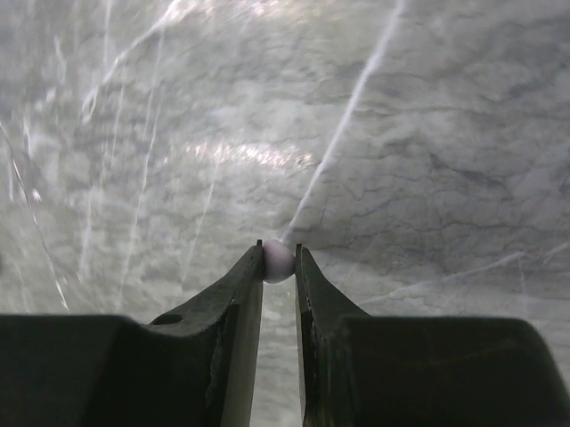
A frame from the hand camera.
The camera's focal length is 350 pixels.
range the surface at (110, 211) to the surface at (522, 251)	195 millimetres
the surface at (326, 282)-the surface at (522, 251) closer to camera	The surface at (326, 282)
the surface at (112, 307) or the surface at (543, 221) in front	The surface at (543, 221)
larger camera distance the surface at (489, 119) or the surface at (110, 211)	The surface at (110, 211)
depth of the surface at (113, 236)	196 millimetres
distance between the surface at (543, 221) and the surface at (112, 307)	238 millimetres
